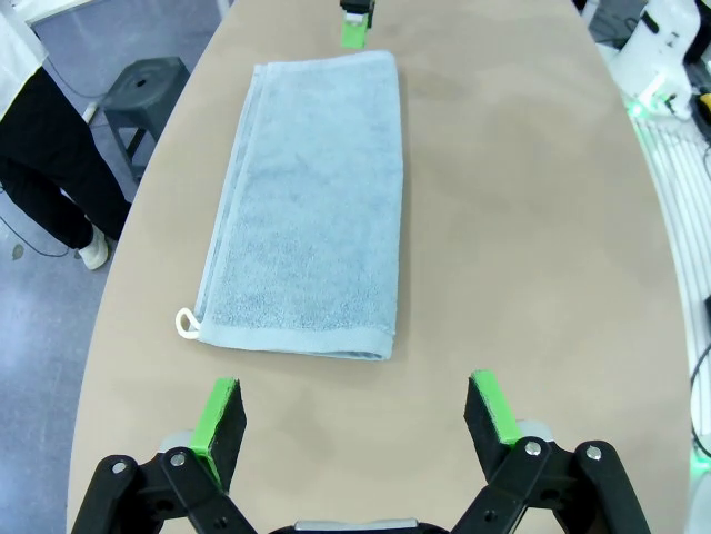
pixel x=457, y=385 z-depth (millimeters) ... 310
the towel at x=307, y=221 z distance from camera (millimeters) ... 365
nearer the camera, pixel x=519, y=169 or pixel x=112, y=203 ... pixel x=519, y=169
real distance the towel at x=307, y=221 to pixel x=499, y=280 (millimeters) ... 182
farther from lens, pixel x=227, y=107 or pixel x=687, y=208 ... pixel x=687, y=208
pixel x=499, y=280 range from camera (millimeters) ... 344
